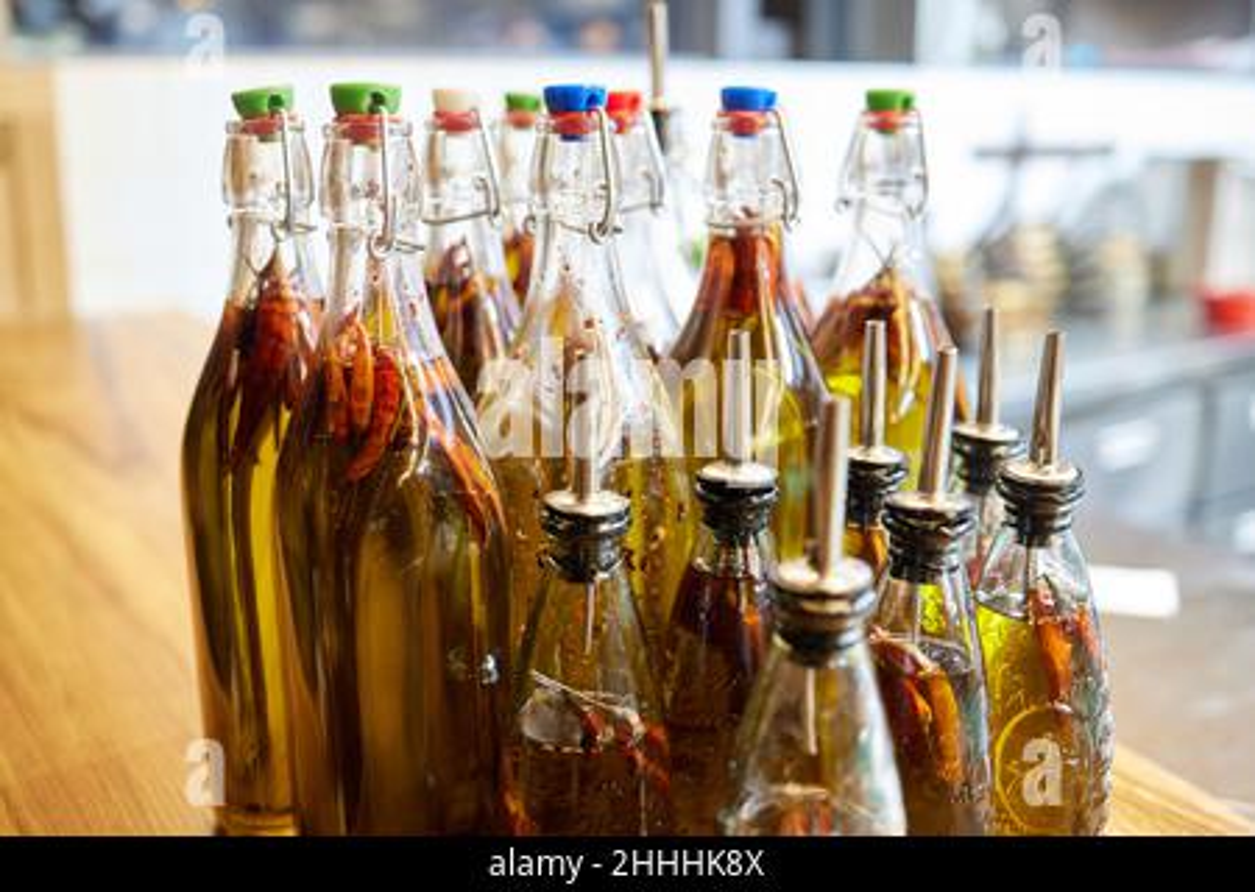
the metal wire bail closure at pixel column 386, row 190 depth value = 74.7 centimeters
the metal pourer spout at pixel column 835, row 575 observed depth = 64.5 centimeters
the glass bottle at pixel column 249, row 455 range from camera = 84.8 centimeters
